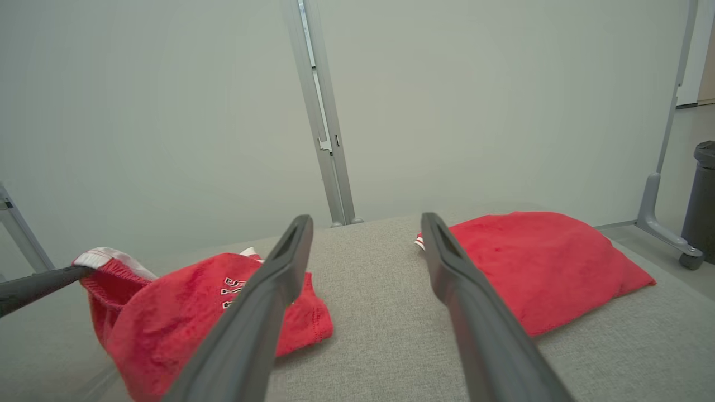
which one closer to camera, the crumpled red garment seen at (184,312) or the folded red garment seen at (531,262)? The crumpled red garment
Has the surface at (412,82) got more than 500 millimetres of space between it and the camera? Yes
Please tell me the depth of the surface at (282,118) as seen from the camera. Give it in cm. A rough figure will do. 75 centimetres
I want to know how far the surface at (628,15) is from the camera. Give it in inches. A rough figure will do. 26 inches
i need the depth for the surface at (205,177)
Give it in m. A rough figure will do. 0.80 metres
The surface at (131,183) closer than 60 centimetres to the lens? No
